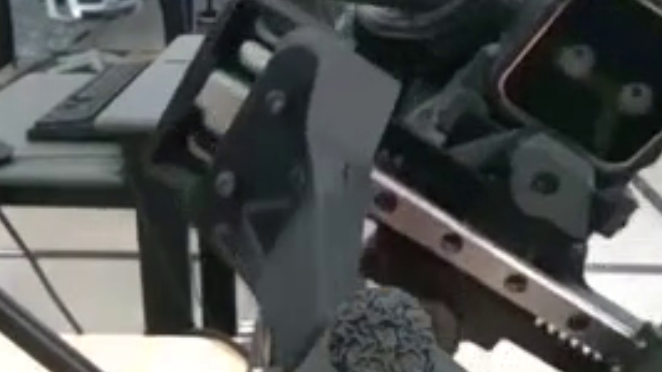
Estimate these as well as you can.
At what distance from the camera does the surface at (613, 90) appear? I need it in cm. Roughly 20.8 cm from the viewpoint.
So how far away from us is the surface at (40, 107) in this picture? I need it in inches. Around 54.4 in.
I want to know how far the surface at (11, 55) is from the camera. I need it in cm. About 479.2 cm from the camera.
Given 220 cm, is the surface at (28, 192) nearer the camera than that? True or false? True.
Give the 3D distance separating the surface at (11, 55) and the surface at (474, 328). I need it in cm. Estimated: 504.8 cm.
